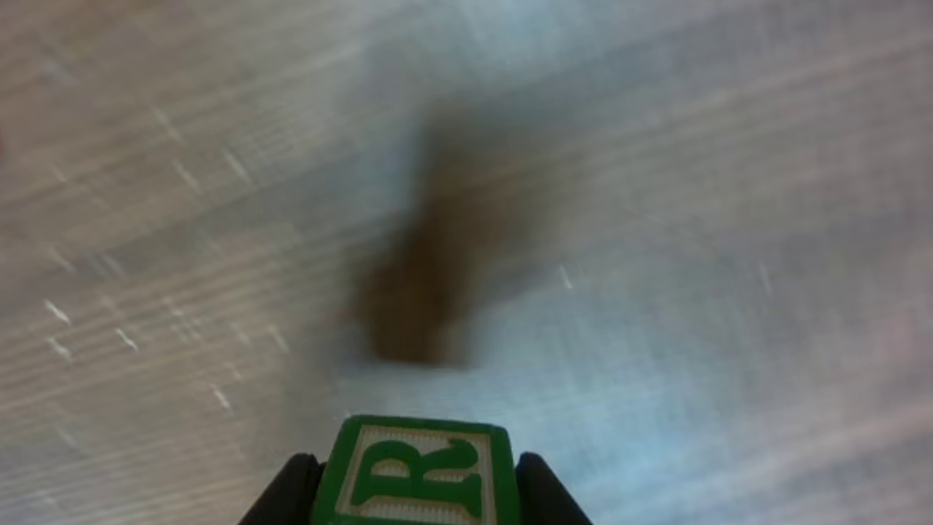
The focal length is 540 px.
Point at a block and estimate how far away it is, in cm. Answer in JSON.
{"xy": [417, 519], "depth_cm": 7.6}
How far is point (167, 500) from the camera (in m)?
0.15
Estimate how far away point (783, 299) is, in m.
0.12
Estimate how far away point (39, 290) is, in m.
0.14
